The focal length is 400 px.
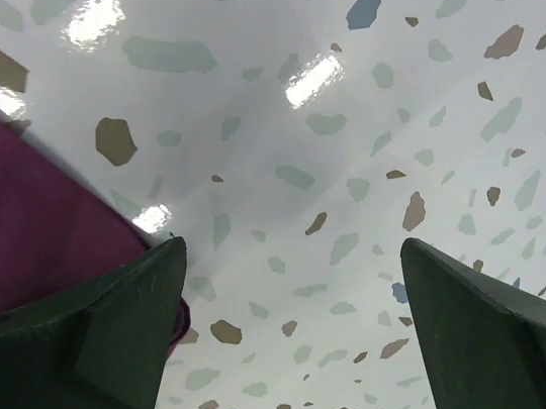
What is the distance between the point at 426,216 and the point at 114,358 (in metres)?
0.165

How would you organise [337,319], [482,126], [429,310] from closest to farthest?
[429,310] → [482,126] → [337,319]

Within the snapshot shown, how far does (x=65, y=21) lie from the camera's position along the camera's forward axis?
135 mm

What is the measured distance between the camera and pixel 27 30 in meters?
0.134

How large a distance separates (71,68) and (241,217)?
87mm

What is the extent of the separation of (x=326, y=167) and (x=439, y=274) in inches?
3.24

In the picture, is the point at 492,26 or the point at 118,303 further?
the point at 492,26

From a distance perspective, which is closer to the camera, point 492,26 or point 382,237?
point 492,26

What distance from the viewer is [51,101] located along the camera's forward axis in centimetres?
14.4

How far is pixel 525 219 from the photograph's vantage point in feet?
0.735

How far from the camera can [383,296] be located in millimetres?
224

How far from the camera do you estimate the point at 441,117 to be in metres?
0.182

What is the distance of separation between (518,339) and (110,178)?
146 millimetres

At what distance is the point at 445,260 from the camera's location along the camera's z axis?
0.114 meters

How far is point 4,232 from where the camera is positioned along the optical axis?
0.157 m

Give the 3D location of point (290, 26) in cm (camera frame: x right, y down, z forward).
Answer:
(0.7, -6.8, 15.1)

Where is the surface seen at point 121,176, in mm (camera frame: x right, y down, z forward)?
(-60, -11, 161)

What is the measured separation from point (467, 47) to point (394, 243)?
3.97 inches

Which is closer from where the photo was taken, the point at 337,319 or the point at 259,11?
the point at 259,11

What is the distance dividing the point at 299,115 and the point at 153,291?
9.2 cm

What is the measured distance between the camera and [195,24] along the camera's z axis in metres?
0.143

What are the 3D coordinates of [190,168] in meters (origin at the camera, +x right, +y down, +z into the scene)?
(-0.034, -0.015, 0.166)

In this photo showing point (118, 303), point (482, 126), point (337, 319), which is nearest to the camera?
point (118, 303)
